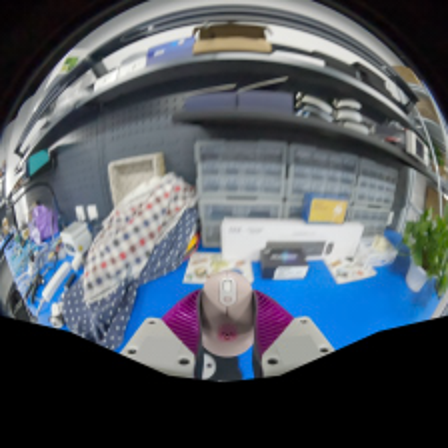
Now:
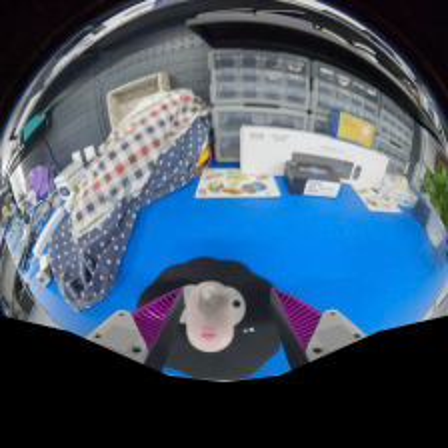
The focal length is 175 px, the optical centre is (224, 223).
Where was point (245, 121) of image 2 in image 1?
[226, 213]
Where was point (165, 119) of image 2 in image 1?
[158, 212]
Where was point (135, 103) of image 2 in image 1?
[133, 178]
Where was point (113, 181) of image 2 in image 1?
[117, 264]
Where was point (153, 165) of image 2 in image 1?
[149, 253]
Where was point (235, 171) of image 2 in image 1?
[217, 256]
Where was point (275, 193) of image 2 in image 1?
[249, 278]
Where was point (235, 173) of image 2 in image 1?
[217, 258]
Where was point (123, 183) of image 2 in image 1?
[125, 266]
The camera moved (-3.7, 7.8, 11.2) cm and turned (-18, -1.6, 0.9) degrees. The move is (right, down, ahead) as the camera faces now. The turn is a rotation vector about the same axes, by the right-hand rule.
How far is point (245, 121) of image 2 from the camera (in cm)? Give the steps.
Match in image 1: (226, 213)
Lens distortion: too large to triangulate
Depth ≈ 44.4 cm
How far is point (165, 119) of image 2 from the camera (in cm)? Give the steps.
Match in image 1: (158, 212)
Lens distortion: too large to triangulate
Depth ≈ 37.2 cm
